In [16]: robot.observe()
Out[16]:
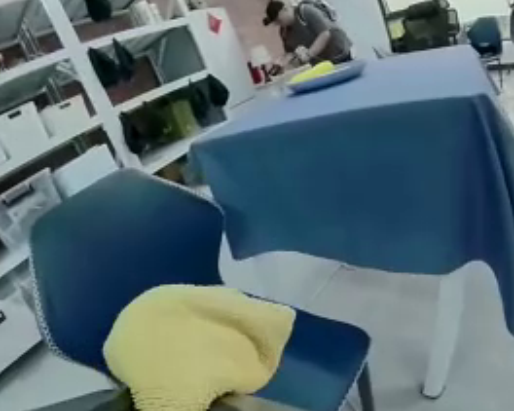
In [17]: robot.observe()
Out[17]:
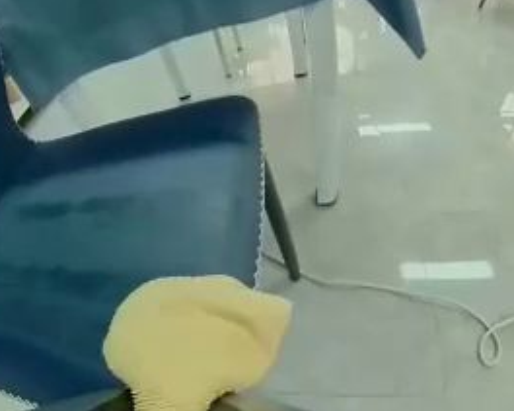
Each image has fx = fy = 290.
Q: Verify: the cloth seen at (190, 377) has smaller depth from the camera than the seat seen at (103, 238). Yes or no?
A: Yes.
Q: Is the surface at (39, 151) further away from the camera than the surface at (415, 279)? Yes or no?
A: No.
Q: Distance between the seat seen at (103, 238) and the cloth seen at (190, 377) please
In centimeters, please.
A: 19.9
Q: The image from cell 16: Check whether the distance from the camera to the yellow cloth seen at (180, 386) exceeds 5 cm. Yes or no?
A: Yes.
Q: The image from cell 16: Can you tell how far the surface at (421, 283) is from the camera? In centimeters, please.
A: 111.9
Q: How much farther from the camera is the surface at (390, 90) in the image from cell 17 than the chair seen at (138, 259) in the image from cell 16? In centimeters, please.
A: 49.0
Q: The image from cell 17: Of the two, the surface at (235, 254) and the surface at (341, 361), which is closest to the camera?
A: surface at (235, 254)
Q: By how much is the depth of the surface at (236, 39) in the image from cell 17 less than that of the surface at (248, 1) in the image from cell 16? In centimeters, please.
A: 204.9
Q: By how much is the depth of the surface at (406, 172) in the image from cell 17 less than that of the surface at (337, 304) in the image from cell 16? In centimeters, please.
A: 34.1
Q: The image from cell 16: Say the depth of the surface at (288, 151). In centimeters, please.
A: 58.1
